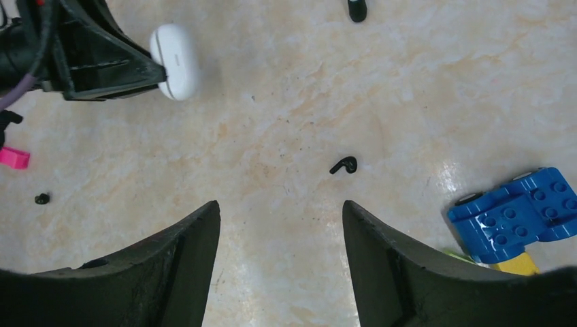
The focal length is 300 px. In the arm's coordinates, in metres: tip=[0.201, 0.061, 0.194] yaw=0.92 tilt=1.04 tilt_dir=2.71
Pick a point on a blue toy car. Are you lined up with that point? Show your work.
Blue toy car: pixel (514, 216)
Where the gripper would land if it went straight down: (341, 205)
Offset right in the picture: about 0.149 m
Offset up in the picture: about -0.009 m
Picture right, in the arm's axes = (cos(yaw), sin(yaw)) = (cos(0.92), sin(0.92)) = (0.606, 0.796)
Picture up, in the arm's axes = (-sin(yaw), cos(yaw)) = (-0.796, 0.606)
Move = offset right * picture right + offset up * picture up = 0.149 * (0.606, 0.796) + (-0.009) * (-0.796, 0.606) = (0.097, 0.113) m
Target = tip + move = (0.201, 0.061) + (0.097, 0.113) = (0.298, 0.174) m
Distance to move = sqrt(0.097^2 + 0.113^2) = 0.149 m
Lined up (within 0.02 m)? 0.149 >= 0.02, so no
